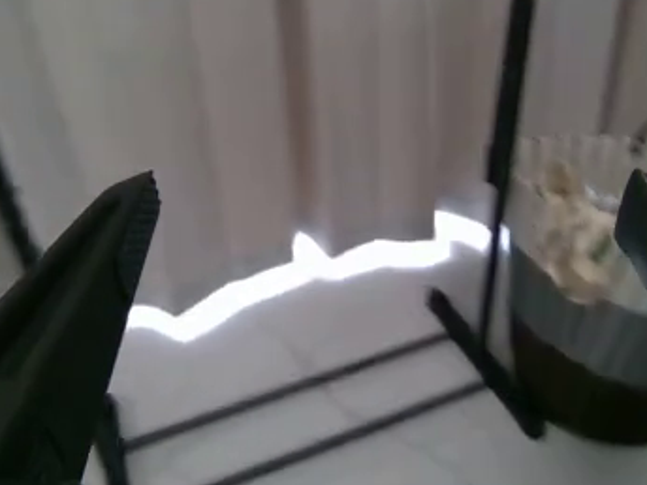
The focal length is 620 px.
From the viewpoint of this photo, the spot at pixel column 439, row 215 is 1.47 m away.
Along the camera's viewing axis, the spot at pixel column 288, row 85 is 1.18 m out.
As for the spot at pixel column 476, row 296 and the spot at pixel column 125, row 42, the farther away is the spot at pixel column 476, row 296.
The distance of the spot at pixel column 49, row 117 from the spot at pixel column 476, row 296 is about 0.96 m.
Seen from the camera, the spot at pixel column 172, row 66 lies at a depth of 1.08 m.
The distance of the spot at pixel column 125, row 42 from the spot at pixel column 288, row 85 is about 0.31 m.
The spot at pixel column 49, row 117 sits 1.07 m from the camera.
